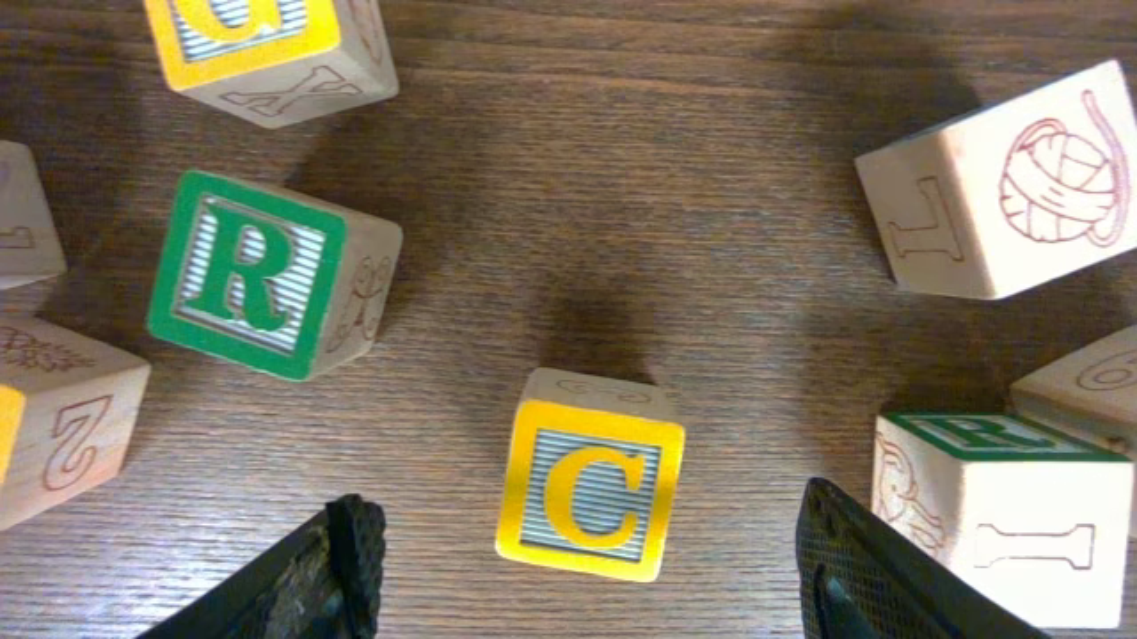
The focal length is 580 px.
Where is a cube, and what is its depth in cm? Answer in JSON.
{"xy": [278, 258], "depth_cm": 9.8}
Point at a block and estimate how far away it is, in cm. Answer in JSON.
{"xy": [1001, 192], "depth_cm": 9.3}
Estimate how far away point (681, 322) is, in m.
0.128
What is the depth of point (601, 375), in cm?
13.0
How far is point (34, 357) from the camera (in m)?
0.114
